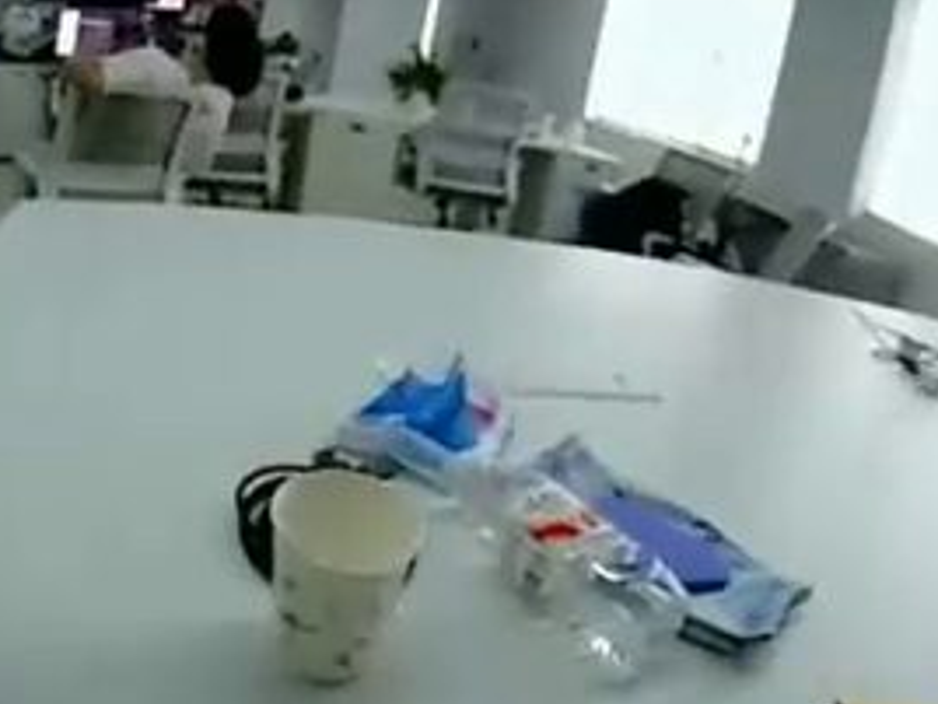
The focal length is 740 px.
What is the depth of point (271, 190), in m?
3.235
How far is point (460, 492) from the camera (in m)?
0.482
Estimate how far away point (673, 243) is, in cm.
266.7
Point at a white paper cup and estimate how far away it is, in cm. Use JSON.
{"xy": [348, 527], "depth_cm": 33.9}
